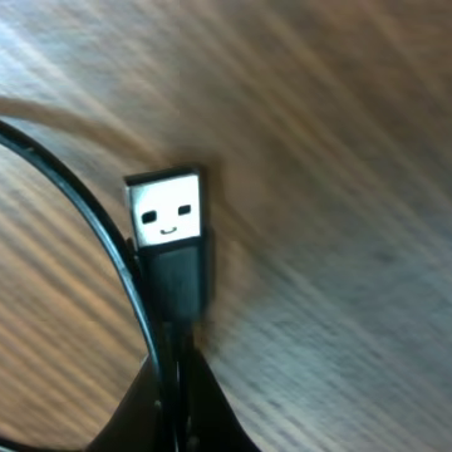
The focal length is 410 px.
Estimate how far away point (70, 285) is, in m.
0.092
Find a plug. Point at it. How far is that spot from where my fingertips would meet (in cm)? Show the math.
Where the fingertips would meet: at (176, 371), depth ≈ 9.5 cm
Plug: at (163, 192), depth ≈ 6.9 cm
Forward = object depth - fingertip depth = 6.9 - 9.5 = -2.6 cm
Right of the fingertips ≈ -0.2 cm
Down from the fingertips ≈ -3.9 cm
Straight-line distance = √(forward² + right² + down²) = √((-2.6)² + (-0.2)² + (-3.9)²) = 4.7 cm
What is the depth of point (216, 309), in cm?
9.3
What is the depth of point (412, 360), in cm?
9.1
